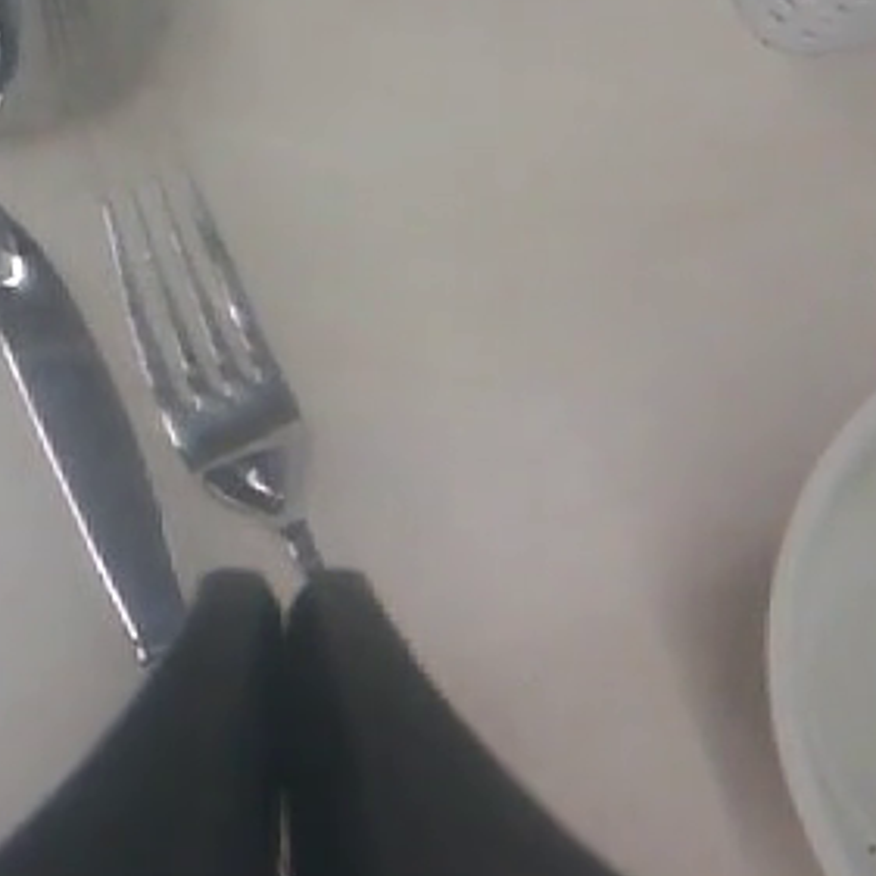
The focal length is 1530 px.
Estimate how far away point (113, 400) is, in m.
0.294
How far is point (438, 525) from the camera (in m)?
0.299
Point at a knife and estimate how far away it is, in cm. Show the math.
Pixel: (67, 422)
Edge pixels: (39, 438), (118, 402)
Apparent size = sqrt((118 - 39)^2 + (438 - 402)^2) = 87 px
Real size ≈ 1.6 cm
Depth = focal length * real size / apparent size = 1530 * 1.6 / 87 = 28.1 cm
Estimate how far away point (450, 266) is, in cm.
31.4
